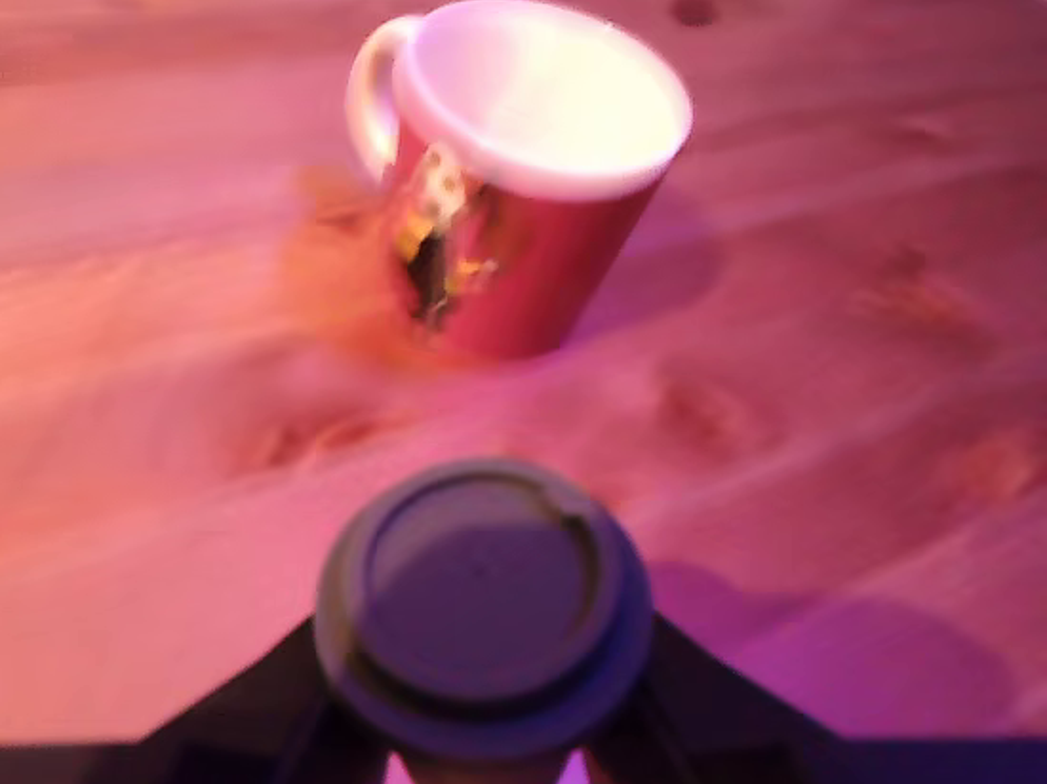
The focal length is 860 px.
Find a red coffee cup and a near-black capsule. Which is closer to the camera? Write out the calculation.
Red coffee cup: at (524, 170), depth ~ 21.4 cm
Near-black capsule: at (482, 604), depth ~ 8.5 cm
Compare the depths: 8.5 < 21.4
Closer: near-black capsule
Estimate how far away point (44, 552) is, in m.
0.212
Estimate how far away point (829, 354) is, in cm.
31.7
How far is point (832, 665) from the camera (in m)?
0.238
